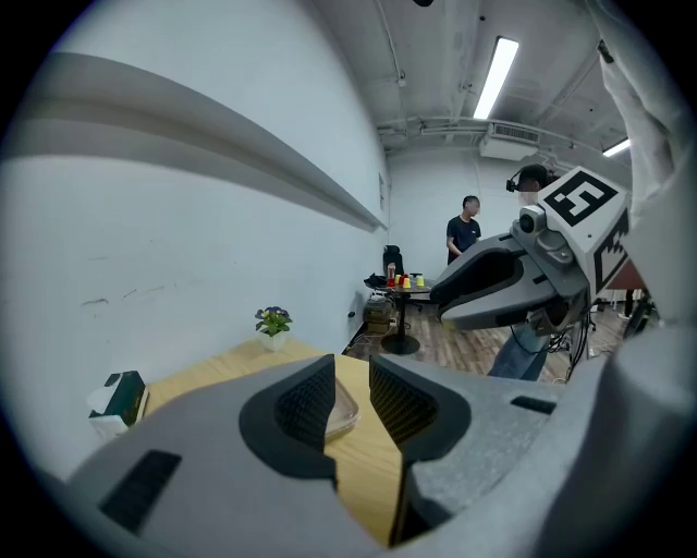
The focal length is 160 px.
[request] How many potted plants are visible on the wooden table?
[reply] There is one potted plant on the table.
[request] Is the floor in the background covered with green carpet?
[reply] No, it is not
[request] what depth is the person located at 465,230 at
[reply] 1.68 metres
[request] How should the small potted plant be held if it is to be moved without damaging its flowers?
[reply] Gently, by its white pot
